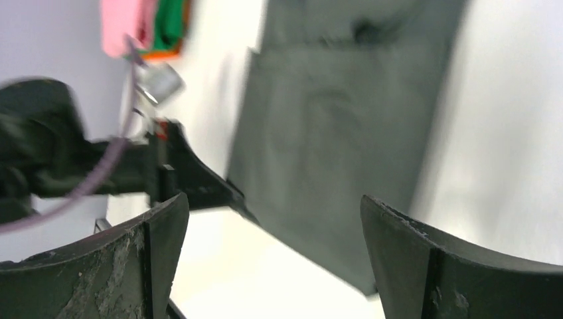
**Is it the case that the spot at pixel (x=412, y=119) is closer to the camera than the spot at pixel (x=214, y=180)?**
Yes.

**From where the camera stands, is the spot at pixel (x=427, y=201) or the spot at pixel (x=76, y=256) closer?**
The spot at pixel (x=76, y=256).

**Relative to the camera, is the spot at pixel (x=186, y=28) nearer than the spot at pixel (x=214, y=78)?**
No.

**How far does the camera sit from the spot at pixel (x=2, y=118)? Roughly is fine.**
8 in.

